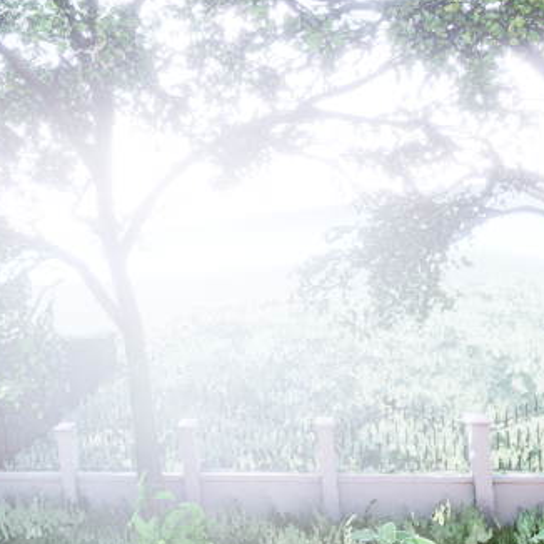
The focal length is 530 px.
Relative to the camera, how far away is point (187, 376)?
24.4m

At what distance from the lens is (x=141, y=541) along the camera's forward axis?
975cm

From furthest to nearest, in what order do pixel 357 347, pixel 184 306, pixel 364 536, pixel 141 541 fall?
pixel 184 306 → pixel 357 347 → pixel 364 536 → pixel 141 541

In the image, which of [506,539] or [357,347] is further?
[357,347]

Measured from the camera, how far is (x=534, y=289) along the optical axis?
4081 cm

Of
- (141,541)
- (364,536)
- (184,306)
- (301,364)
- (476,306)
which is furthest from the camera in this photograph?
(184,306)

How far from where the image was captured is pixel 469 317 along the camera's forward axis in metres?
34.2

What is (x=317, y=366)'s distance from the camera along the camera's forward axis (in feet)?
79.6

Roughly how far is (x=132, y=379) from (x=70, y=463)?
3268mm

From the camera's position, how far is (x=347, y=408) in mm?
19680

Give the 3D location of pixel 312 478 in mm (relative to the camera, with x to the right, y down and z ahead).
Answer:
(847, 4866, 13051)

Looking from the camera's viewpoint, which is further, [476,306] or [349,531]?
[476,306]

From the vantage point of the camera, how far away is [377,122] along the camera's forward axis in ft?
29.7

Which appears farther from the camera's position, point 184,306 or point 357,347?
point 184,306

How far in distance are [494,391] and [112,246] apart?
16.5m

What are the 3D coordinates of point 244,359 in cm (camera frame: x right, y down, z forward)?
(-157, 435, 2681)

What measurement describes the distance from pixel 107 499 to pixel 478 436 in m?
9.03

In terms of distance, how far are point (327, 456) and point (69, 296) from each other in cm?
5995

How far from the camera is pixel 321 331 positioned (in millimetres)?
31920

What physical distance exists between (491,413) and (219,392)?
9.17 m

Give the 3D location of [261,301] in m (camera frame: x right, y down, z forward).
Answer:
(-1.27, 2.46, 45.81)

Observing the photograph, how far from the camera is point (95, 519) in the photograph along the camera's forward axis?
1348 centimetres

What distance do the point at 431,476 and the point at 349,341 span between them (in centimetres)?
1609
